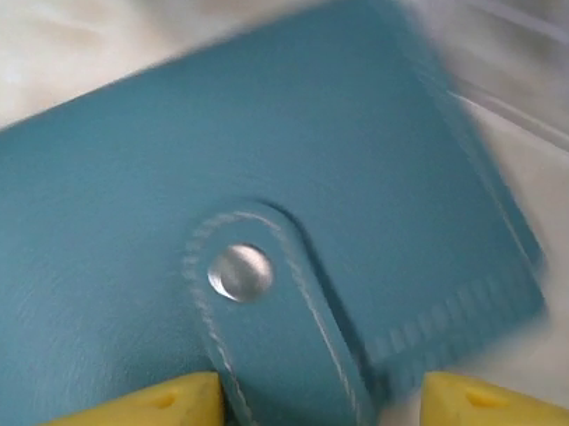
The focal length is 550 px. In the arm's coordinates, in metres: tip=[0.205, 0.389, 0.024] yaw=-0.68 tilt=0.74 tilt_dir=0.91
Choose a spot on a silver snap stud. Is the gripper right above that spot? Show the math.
Silver snap stud: pixel (241, 273)
Where the gripper would land: (324, 399)
Error right in the picture ≈ -0.015 m
Error up in the picture ≈ 0.021 m
Picture right, in the arm's axes = (cos(yaw), sin(yaw)) = (cos(-0.68), sin(-0.68)) = (0.778, -0.629)
Picture up, in the arm's axes = (-sin(yaw), cos(yaw)) = (0.629, 0.778)
Move = error right × picture right + error up × picture up = -0.015 × (0.778, -0.629) + 0.021 × (0.629, 0.778) = (0.002, 0.026) m
Goal = tip + move = (0.205, 0.389) + (0.002, 0.026) = (0.207, 0.415) m
Distance to move = √(0.002² + 0.026²) = 0.026 m
Lined up (within 0.02 m)? 0.026 ≥ 0.02, so no
